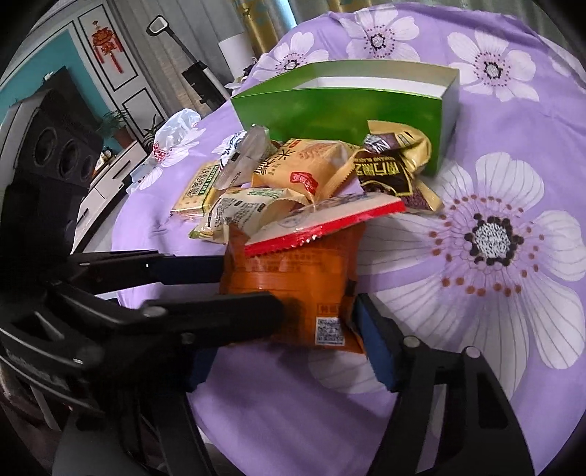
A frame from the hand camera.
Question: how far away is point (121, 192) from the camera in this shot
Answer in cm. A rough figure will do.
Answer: roughly 160 cm

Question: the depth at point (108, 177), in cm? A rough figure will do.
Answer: roughly 144 cm

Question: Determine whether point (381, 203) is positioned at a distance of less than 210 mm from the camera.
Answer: yep

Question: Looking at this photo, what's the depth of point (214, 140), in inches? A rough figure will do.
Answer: roughly 15 in

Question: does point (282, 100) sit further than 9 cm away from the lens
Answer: yep

